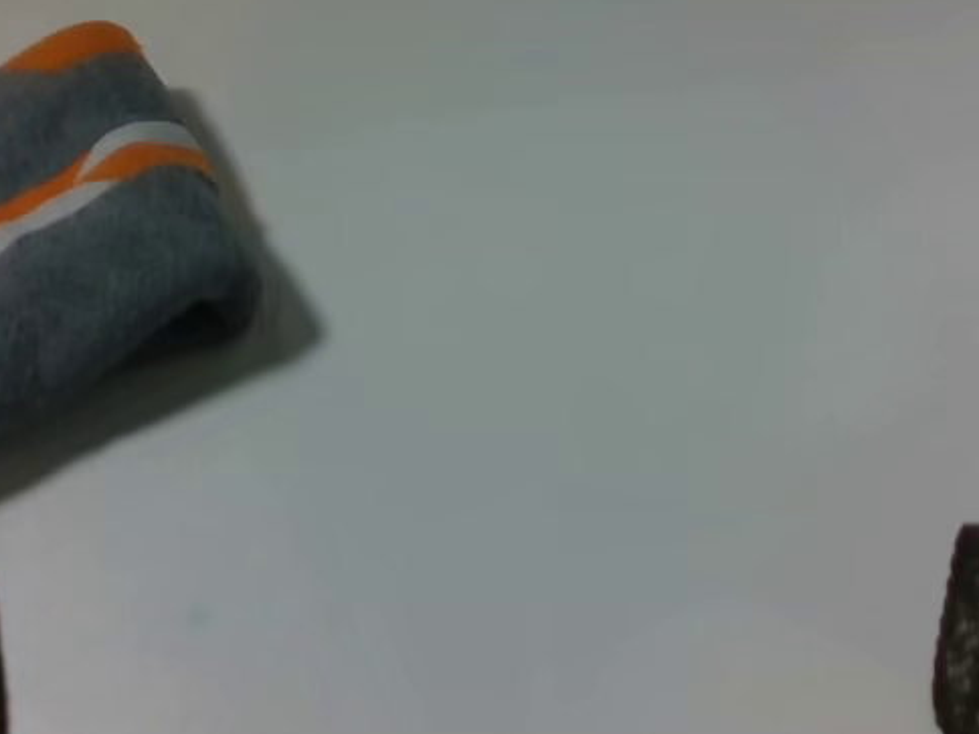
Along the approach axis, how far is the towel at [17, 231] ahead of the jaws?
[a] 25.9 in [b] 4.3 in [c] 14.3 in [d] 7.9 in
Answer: c
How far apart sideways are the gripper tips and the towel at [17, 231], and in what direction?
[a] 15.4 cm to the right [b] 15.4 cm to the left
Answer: b
